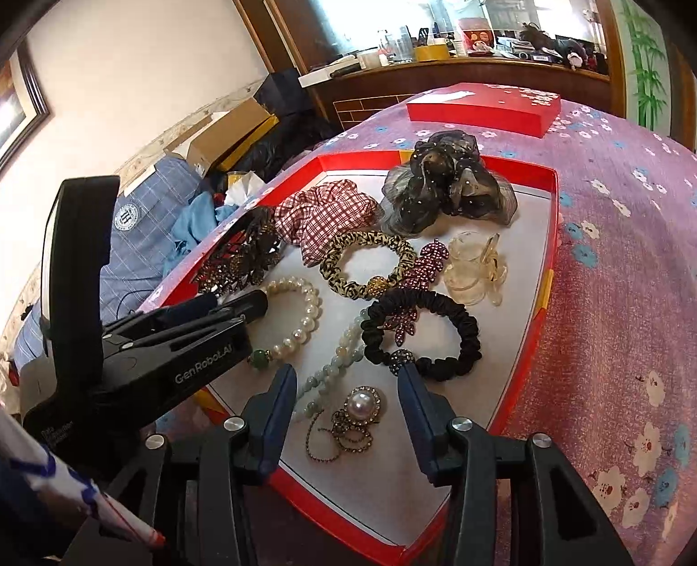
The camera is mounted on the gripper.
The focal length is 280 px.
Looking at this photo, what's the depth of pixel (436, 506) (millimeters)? around 85 millimeters
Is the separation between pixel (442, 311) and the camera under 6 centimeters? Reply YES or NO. NO
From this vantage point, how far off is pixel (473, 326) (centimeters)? around 13 centimeters
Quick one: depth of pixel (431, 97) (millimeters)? around 397 millimeters
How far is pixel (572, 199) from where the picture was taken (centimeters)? around 18 centimeters
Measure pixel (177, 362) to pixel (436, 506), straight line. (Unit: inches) around 5 inches
